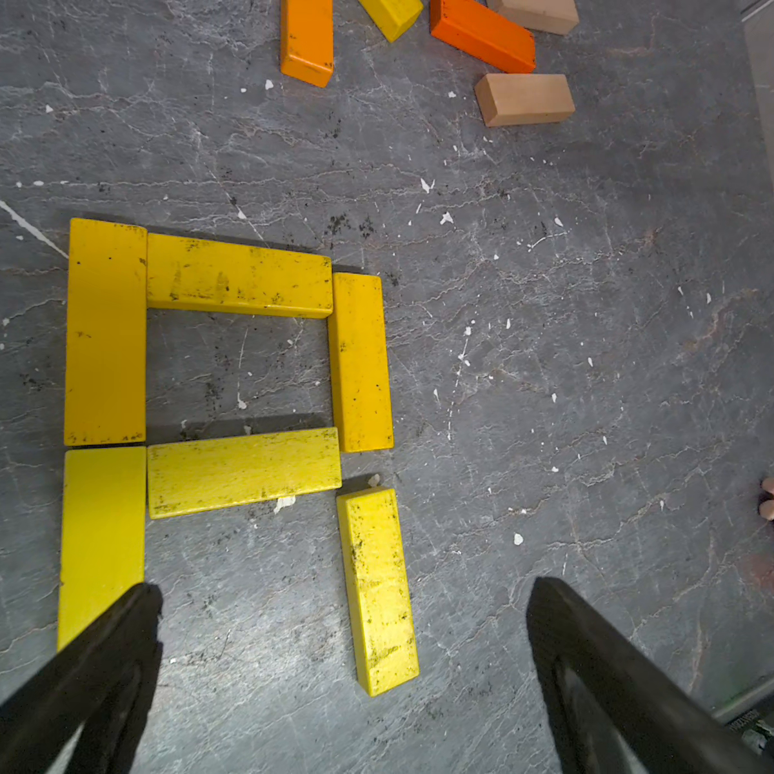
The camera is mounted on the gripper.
**How far is the crosswise yellow block at x=105, y=474 away from the yellow building block at x=251, y=469?
1: 3 cm
2: 6 cm**
2

